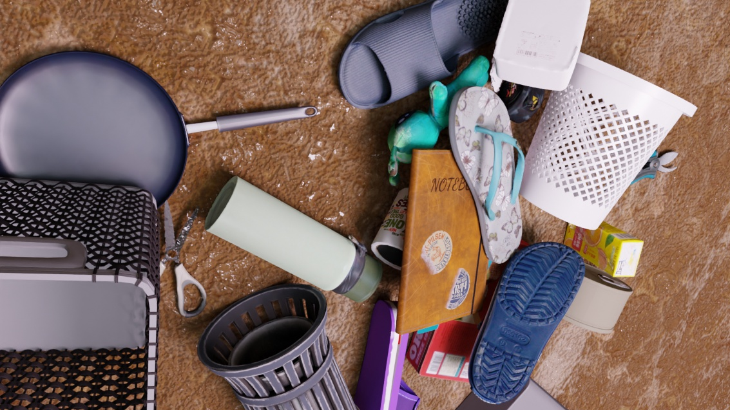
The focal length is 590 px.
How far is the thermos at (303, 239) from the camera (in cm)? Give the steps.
Edges: (215, 199), (379, 282)
True size across the view ≈ 23.8 cm
Size in the image = √((379 - 215)² + (282 - 199)²) = 184 px
Distance from the camera = focal length × true size / size in the image = 590 × 23.8 / 184 = 76.3 cm
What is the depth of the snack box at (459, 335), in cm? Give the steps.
Edges: (490, 279), (461, 382)
True size across the view ≈ 16.2 cm
Size in the image = √((490 - 461)² + (382 - 279)²) = 107 px
Distance from the camera = focal length × true size / size in the image = 590 × 16.2 / 107 = 89.3 cm
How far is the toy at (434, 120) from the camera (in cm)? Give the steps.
Edges: (487, 58), (388, 169)
True size across the view ≈ 18.8 cm
Size in the image = √((487 - 388)² + (169 - 58)²) = 149 px
Distance from the camera = focal length × true size / size in the image = 590 × 18.8 / 149 = 74.4 cm
